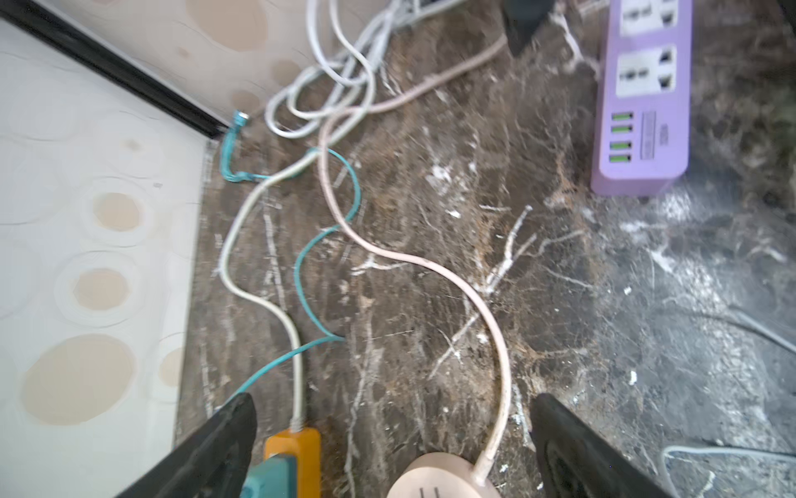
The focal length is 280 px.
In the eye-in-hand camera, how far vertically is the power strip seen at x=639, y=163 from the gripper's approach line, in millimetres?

It's 51 millimeters up.

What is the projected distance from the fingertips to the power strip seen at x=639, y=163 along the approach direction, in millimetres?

About 135 millimeters.

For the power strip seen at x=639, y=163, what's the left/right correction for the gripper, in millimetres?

Estimate: 174 millimeters to the right.

